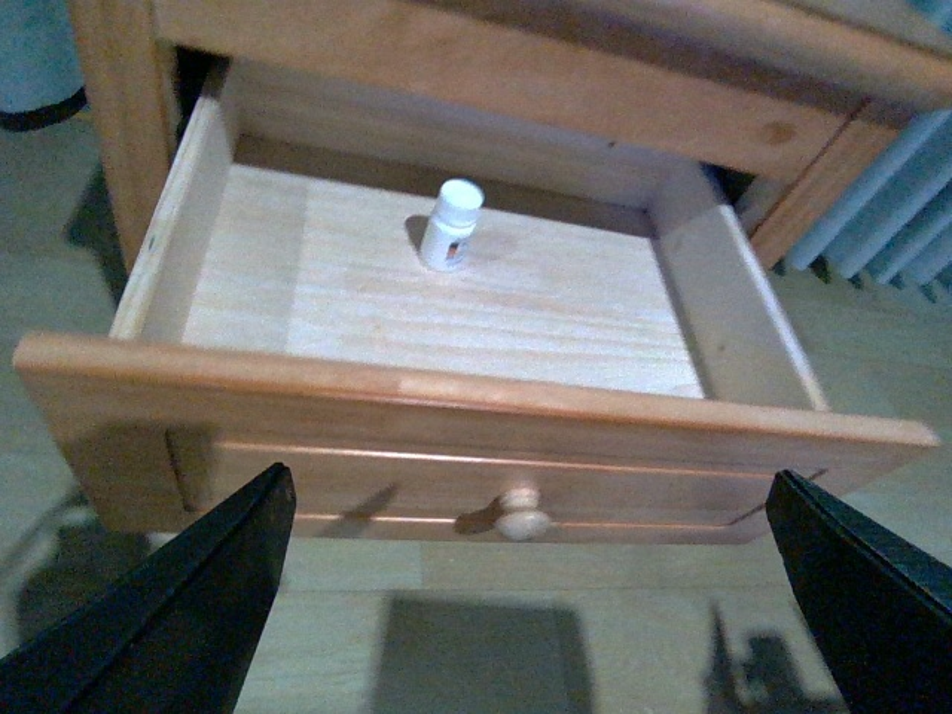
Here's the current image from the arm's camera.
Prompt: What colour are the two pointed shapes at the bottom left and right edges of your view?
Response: They are black.

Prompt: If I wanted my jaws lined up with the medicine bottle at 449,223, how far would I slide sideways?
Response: 0.024 m to the left

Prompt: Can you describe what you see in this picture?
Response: An open wooden drawer with a round knob holds a small white capped bottle, with a pale floor beneath it and dark gripper fingers at the lower edges of the view.

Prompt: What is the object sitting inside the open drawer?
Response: A small white bottle

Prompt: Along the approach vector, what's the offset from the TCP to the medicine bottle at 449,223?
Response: around 0.291 m

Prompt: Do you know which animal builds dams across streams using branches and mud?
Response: Beavers build dams across streams using branches and mud.

